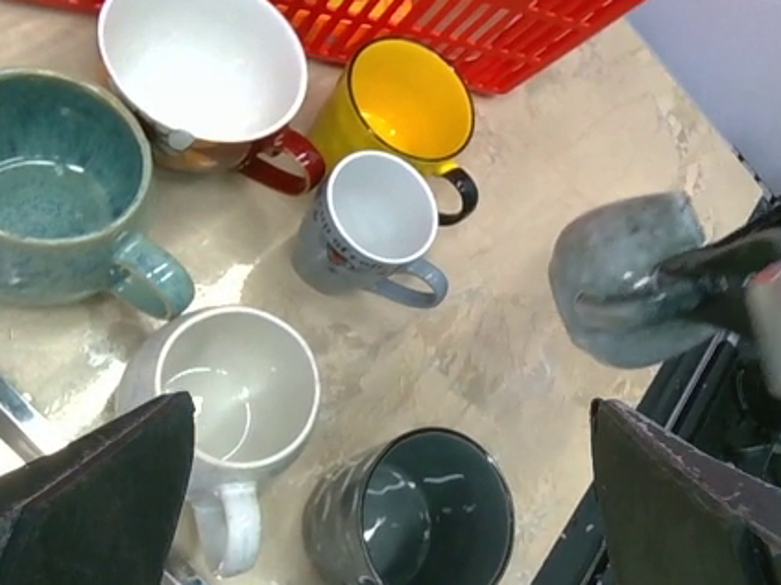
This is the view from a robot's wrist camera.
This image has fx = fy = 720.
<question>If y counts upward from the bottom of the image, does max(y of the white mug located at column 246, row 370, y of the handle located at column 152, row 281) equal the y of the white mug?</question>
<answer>no</answer>
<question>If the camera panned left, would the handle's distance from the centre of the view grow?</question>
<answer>no</answer>
